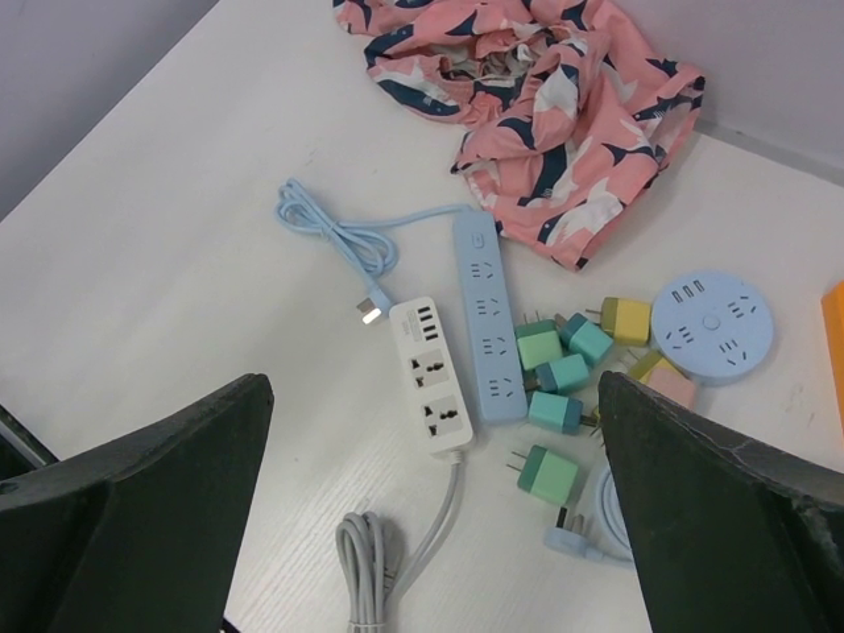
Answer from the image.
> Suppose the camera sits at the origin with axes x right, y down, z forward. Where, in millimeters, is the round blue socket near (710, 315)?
(256, -3, 535)
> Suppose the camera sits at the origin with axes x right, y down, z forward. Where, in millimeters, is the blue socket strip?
(59, 67, 537)
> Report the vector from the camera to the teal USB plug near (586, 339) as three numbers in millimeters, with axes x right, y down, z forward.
(139, 20, 533)
